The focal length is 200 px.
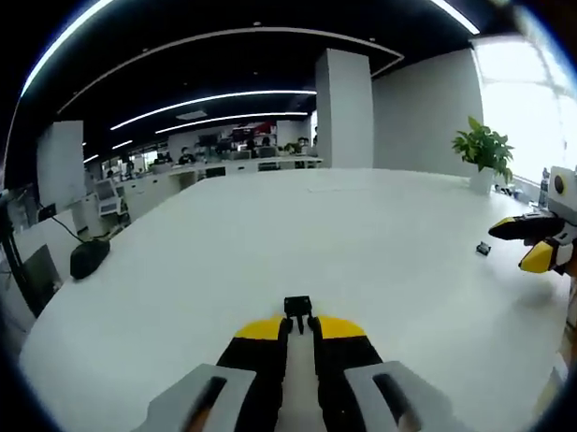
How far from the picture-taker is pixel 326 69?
237.1 centimetres

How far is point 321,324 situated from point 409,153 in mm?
3284

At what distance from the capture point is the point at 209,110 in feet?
14.924

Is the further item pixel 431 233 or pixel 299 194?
pixel 299 194

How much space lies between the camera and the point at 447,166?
6.298ft

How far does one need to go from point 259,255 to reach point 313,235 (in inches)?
3.11

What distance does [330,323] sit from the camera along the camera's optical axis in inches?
3.73

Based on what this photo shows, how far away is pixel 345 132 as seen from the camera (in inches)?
102.18

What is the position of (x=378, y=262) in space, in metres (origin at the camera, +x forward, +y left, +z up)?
(0.183, -0.091, -0.046)

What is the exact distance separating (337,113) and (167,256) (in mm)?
2885

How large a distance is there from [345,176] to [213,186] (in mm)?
499

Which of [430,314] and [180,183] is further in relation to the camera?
[180,183]

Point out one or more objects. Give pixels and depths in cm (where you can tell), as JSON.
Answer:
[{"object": "white table", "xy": [341, 224], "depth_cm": 28.2}, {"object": "potted plant", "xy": [484, 148]}, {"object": "white pillar", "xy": [343, 108], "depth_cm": 249.4}]

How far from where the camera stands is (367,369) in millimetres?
50

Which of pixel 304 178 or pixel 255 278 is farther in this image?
pixel 304 178

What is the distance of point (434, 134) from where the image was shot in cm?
201.2

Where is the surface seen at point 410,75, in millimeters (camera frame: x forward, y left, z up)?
(2127, -1915, 2312)

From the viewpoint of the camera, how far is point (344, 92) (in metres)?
2.429
